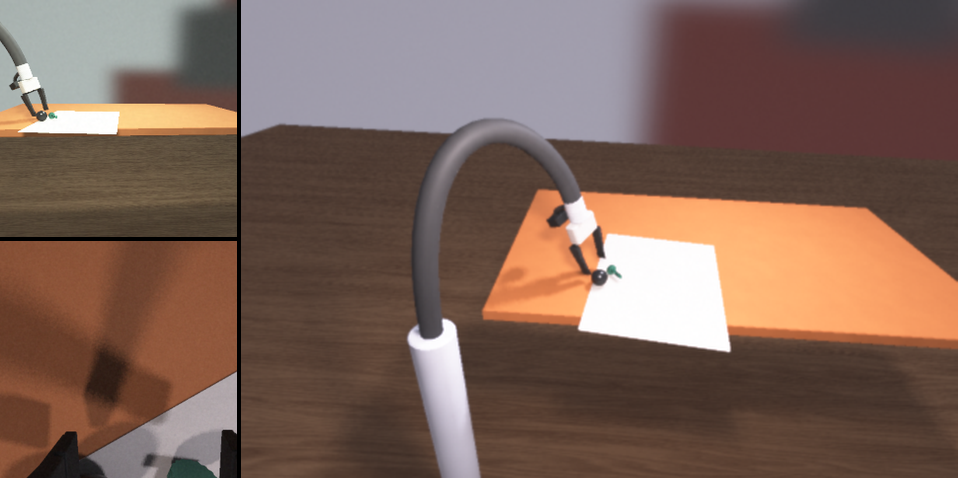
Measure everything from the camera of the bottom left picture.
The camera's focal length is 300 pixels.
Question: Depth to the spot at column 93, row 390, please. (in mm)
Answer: 144 millimetres

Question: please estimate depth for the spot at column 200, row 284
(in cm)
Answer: 13.1 centimetres

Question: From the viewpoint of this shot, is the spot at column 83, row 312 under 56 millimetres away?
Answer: No

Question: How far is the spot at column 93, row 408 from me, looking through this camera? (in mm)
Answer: 148 millimetres

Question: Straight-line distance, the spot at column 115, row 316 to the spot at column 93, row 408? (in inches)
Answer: 1.8 inches

